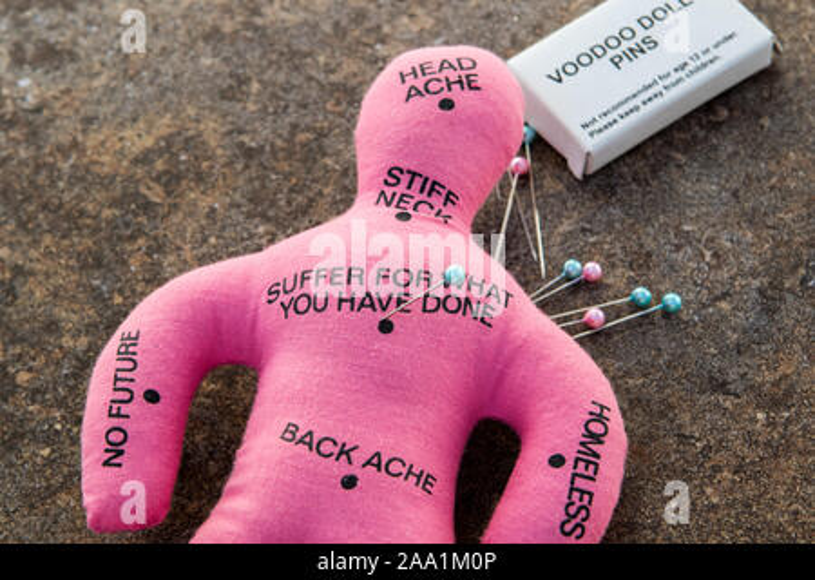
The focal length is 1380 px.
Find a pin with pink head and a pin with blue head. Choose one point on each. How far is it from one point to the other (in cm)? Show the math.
Pin with pink head: at (584, 278), depth ≈ 27.3 cm
Pin with blue head: at (663, 305), depth ≈ 26.9 cm
Gap across the image ≈ 1.6 cm
Depth gap = 27.3 - 26.9 = 0.4 cm
Total distance = √(gap across the image² + depth gap²) = √(1.6² + 0.4²) = 1.6 cm
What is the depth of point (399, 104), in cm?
24.5
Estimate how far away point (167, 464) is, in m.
0.236
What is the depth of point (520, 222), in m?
0.282
